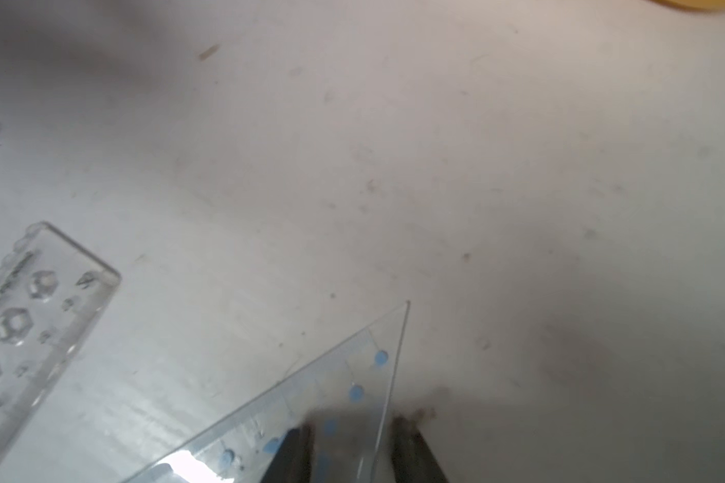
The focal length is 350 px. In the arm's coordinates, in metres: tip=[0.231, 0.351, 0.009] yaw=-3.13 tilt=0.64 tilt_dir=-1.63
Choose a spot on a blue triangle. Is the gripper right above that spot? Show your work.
Blue triangle: at (309, 386)
Going straight down, the gripper lands at: (350, 444)
Offset right in the picture: about -0.012 m
Offset up in the picture: about 0.015 m
Picture right, in the arm's axes = (cos(yaw), sin(yaw)) = (cos(-3.13), sin(-3.13)) = (-1.000, -0.012)
Picture up, in the arm's axes = (-sin(yaw), cos(yaw)) = (0.012, -1.000)
Move = offset right * picture right + offset up * picture up = -0.012 * (-1.000, -0.012) + 0.015 * (0.012, -1.000) = (0.012, -0.015) m
Target = tip + move = (0.231, 0.351) + (0.012, -0.015) = (0.243, 0.336) m
Distance to move = sqrt(0.012^2 + (-0.015)^2) = 0.019 m
Lined up (within 0.02 m)? 0.019 < 0.02, so yes
